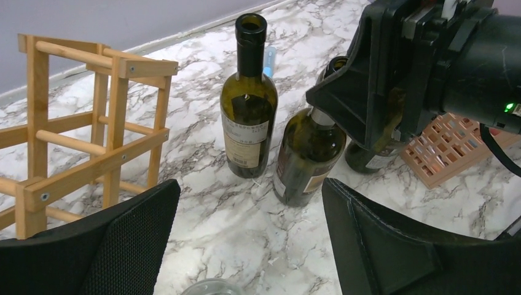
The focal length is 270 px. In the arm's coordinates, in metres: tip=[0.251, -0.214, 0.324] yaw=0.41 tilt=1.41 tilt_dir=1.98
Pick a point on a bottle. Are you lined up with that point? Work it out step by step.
Bottle: at (248, 94)
Where the gripper would land if lowered vertically: (245, 263)
Error right in the picture ≈ -0.003 m
Error up in the picture ≈ 0.149 m
Picture right, in the arm's axes = (cos(yaw), sin(yaw)) = (cos(0.41), sin(0.41)) = (0.917, 0.399)
Picture up, in the arm's axes = (-sin(yaw), cos(yaw)) = (-0.399, 0.917)
Move = error right × picture right + error up × picture up = -0.003 × (0.917, 0.399) + 0.149 × (-0.399, 0.917) = (-0.062, 0.135) m
Target = tip + move = (0.251, -0.214) + (-0.062, 0.135) = (0.189, -0.079) m
Distance to move = √((-0.062)² + 0.135²) = 0.149 m
Lined up (within 0.02 m)? 0.149 ≥ 0.02, so no
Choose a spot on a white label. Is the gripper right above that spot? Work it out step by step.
White label: at (246, 134)
Where the gripper would land if lowered vertically: (245, 263)
Error right in the picture ≈ -0.004 m
Error up in the picture ≈ 0.134 m
Picture right, in the arm's axes = (cos(yaw), sin(yaw)) = (cos(0.41), sin(0.41)) = (0.917, 0.399)
Picture up, in the arm's axes = (-sin(yaw), cos(yaw)) = (-0.399, 0.917)
Move = error right × picture right + error up × picture up = -0.004 × (0.917, 0.399) + 0.134 × (-0.399, 0.917) = (-0.057, 0.121) m
Target = tip + move = (0.251, -0.214) + (-0.057, 0.121) = (0.194, -0.093) m
Distance to move = √((-0.057)² + 0.121²) = 0.134 m
Lined up (within 0.02 m)? 0.134 ≥ 0.02, so no
